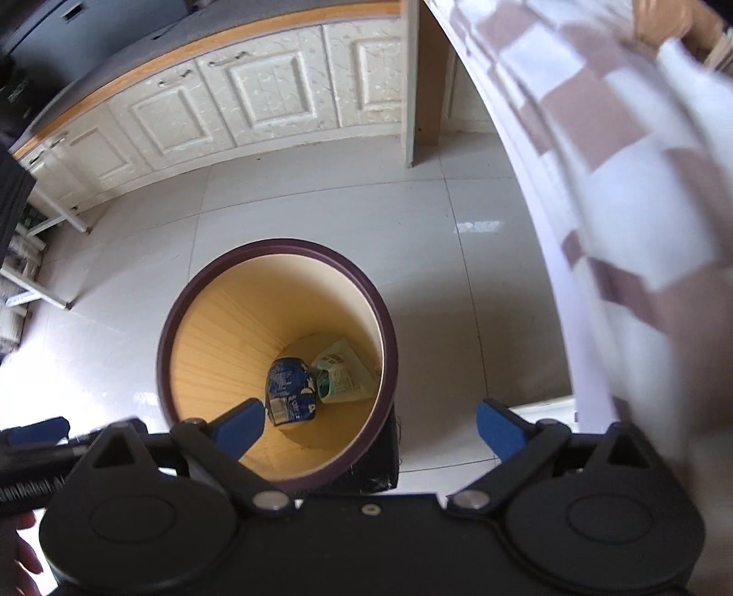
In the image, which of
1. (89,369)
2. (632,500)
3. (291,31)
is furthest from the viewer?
(89,369)

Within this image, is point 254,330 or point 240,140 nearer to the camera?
point 254,330

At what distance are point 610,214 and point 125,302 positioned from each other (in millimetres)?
1193

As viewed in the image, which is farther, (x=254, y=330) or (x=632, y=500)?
(x=254, y=330)

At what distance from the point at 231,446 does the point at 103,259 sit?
4.278 ft

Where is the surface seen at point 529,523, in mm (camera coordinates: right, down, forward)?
(27, 35, 46)

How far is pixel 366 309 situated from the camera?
13.31 inches

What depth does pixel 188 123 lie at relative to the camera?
822mm

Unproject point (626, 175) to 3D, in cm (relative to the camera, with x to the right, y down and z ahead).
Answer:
(7.2, -4.1, 7.1)

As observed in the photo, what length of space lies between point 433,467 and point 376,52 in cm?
104.4

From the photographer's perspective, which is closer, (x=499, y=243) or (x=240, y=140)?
(x=499, y=243)

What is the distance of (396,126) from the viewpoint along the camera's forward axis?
971 mm

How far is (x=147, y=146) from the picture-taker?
855 mm

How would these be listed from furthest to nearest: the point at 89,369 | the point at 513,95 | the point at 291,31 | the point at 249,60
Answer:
the point at 89,369, the point at 249,60, the point at 291,31, the point at 513,95

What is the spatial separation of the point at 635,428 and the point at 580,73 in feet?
0.396

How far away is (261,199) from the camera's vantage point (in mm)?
963

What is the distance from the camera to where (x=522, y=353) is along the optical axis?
78.5 centimetres

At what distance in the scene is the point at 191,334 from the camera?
341 mm

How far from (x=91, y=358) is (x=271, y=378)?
85.7cm

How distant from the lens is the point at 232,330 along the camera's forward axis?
412 mm

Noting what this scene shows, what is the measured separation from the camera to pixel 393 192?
0.942 metres

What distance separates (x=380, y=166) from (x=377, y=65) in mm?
321

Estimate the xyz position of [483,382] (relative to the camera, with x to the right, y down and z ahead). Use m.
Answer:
(0.259, 0.150, 0.771)
